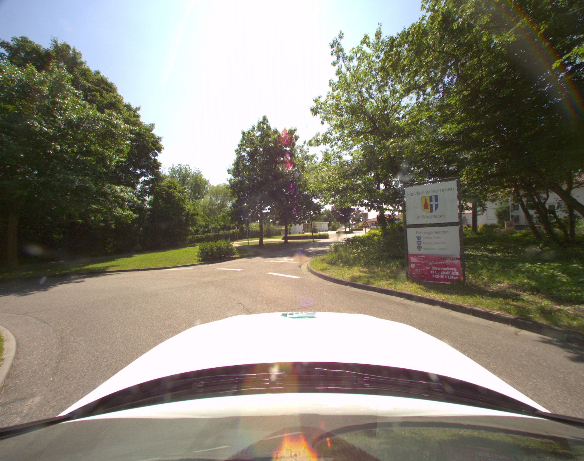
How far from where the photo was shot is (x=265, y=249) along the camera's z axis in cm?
2040

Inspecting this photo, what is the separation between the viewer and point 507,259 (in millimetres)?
6888

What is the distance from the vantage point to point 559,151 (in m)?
6.12

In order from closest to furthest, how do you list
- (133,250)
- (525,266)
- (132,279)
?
(525,266) < (132,279) < (133,250)

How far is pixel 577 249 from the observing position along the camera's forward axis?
6.92 m

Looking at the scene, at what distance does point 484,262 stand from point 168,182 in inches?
1056

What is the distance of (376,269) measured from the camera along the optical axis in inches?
300

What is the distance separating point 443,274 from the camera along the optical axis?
5560 mm

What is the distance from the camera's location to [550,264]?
17.3ft

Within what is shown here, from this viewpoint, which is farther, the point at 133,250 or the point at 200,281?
the point at 133,250

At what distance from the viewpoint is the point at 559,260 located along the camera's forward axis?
5.76 metres

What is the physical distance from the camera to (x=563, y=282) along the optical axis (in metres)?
4.31

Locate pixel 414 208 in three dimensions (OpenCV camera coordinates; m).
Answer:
(3.21, -0.55, 5.91)

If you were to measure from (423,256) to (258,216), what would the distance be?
19436 millimetres

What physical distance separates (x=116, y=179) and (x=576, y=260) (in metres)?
27.4

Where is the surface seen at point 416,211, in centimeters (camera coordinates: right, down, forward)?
(324, -48, 589)

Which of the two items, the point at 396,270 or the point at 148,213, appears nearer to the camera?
the point at 396,270

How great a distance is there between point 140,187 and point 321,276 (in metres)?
25.3

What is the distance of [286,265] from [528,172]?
9809 millimetres

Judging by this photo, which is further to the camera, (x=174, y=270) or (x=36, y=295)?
(x=174, y=270)

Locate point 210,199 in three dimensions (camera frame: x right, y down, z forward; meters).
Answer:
(-16.10, -5.39, 40.87)

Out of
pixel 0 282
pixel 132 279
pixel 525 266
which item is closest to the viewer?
pixel 525 266

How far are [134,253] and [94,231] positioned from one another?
13.9ft
